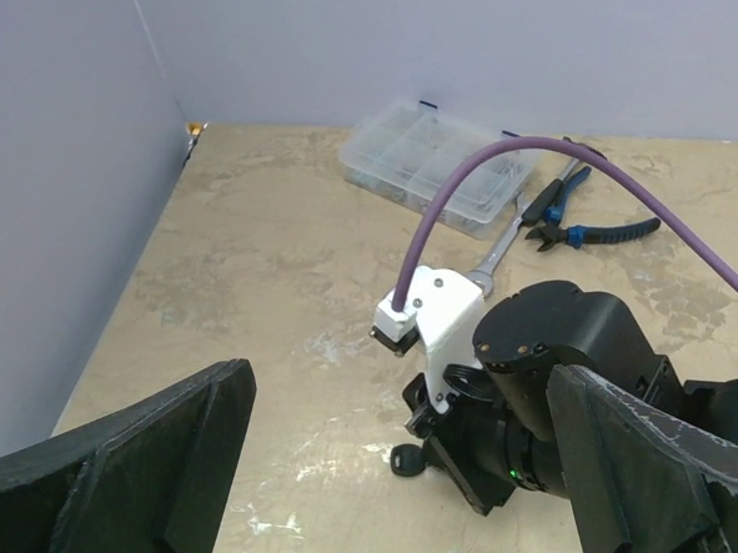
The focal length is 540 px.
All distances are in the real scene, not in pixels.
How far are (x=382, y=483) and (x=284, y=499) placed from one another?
0.078m

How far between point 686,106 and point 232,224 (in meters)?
0.573

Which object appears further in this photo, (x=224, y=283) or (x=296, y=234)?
(x=296, y=234)

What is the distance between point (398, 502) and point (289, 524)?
8.5 centimetres

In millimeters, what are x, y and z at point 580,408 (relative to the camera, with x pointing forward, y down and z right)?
(118, 30, 49)

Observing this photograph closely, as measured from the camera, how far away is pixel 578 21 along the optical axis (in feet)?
1.917

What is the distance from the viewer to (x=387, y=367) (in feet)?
1.614

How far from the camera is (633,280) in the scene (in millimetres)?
530

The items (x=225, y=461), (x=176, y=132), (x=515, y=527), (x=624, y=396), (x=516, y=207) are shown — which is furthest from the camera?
(x=176, y=132)

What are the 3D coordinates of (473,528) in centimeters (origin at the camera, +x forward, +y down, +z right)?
(39.7, 19.2, 8.0)

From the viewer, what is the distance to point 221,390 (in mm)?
130

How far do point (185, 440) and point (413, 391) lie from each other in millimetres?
236

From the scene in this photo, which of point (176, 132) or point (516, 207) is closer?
point (516, 207)

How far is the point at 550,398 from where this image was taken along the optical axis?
147 millimetres

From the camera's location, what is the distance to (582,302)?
0.214 m

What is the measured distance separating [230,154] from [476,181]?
320mm

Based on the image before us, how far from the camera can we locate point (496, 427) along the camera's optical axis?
29.3 centimetres

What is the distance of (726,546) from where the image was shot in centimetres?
6.0

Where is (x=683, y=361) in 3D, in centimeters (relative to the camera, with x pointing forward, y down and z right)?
(46.7, 7.9, 29.3)

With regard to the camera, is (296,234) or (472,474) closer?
(472,474)

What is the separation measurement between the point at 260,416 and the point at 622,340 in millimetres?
345

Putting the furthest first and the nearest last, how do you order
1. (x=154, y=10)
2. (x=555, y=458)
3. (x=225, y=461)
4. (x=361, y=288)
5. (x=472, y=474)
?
1. (x=154, y=10)
2. (x=361, y=288)
3. (x=472, y=474)
4. (x=555, y=458)
5. (x=225, y=461)

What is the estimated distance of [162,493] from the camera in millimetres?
102
